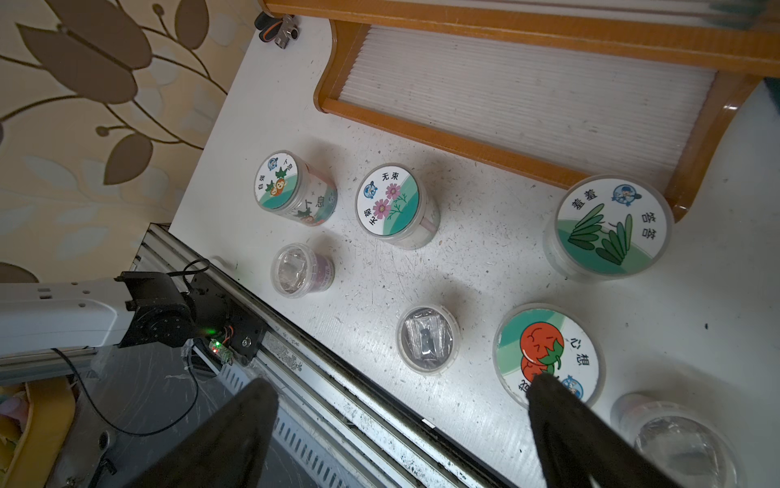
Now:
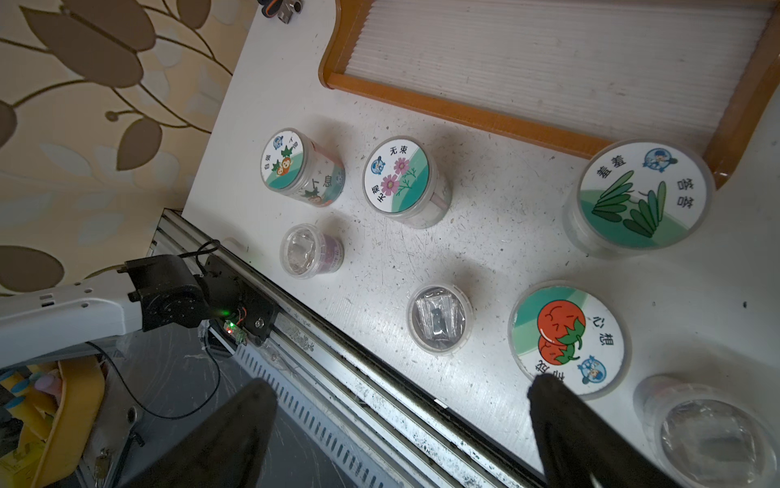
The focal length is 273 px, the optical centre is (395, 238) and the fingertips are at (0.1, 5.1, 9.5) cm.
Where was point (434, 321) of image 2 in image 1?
[423, 341]
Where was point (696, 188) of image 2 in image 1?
[658, 221]
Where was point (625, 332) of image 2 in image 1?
[600, 353]
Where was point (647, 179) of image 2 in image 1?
[616, 212]
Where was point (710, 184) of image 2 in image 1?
[669, 218]
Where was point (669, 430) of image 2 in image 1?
[642, 446]
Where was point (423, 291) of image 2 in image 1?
[412, 311]
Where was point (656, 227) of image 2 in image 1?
[624, 255]
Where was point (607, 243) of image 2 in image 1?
[582, 269]
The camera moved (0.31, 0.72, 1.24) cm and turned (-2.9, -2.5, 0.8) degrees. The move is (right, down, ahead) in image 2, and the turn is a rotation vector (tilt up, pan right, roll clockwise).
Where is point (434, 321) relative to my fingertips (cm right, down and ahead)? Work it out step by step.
Same point in image 1: (423, 341)
Lens distortion: small
Corrected for the turn = (423, 341) rotated by (2.9, 2.5, -0.8) degrees = (436, 326)
Parallax in y = 326 - 321 = 5 px, too small to triangulate
Depth ≈ 28.3 cm
Right of the camera ≈ 4.0 cm
Down from the camera ≈ 7.9 cm
From the fingertips = (right, down, depth) - fingertips = (4.0, 7.9, 28.3) - (0.1, 5.1, 9.5) = (3.9, 2.8, 18.8) cm
Would the fingertips close on that exact spot? no
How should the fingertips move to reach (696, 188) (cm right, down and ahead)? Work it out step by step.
Same point in image 1: (658, 221)
Lens distortion: small, but non-square pixels can throw off triangulation
Depth ≈ 19.2 cm
Right of the camera ≈ 21.2 cm
Down from the camera ≈ -3.3 cm
From the fingertips = (right, down, depth) - fingertips = (21.2, -3.3, 19.2) - (0.1, 5.1, 9.5) = (21.1, -8.4, 9.7) cm
Would the fingertips close on that exact spot? no
